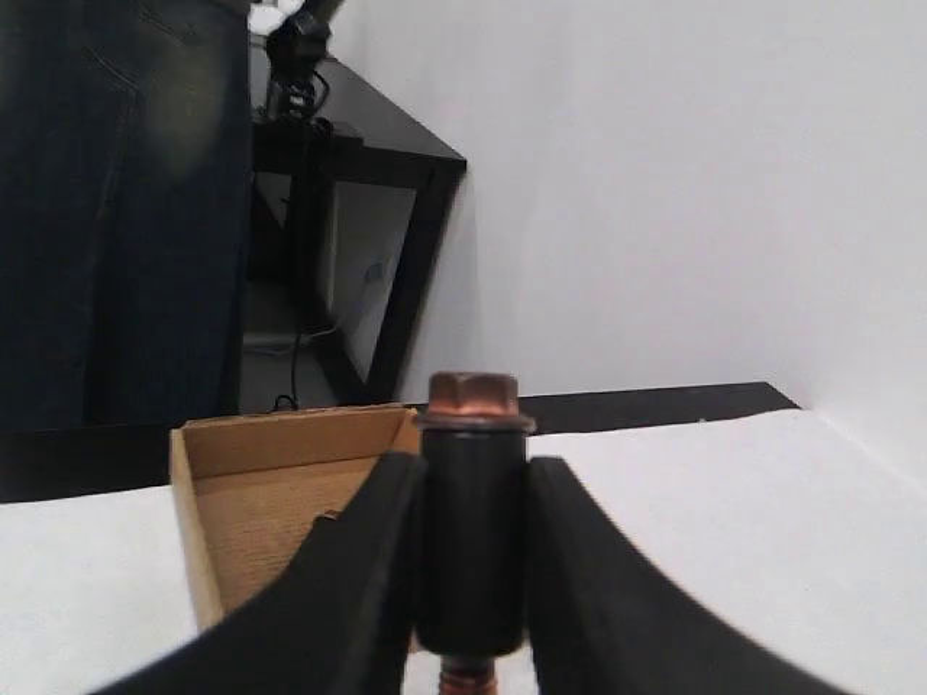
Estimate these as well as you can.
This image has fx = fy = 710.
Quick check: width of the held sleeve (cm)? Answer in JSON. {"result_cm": 1.5}
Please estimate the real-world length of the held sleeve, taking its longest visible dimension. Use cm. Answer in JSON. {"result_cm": 3.2}
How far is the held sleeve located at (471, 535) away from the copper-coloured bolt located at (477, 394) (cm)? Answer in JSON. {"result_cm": 2.1}
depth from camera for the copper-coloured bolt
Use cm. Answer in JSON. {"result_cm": 11.1}
